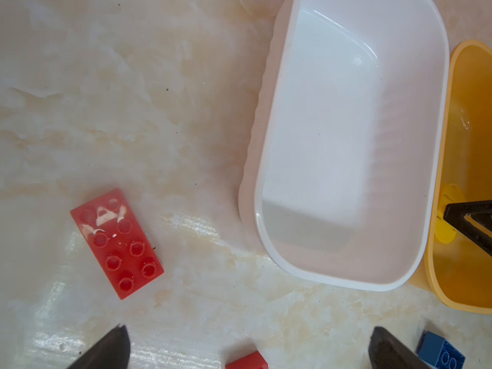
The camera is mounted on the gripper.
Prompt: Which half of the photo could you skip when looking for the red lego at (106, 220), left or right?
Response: right

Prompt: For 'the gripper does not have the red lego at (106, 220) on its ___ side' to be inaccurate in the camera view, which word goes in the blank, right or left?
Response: left

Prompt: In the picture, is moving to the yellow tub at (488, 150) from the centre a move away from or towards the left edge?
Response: away from

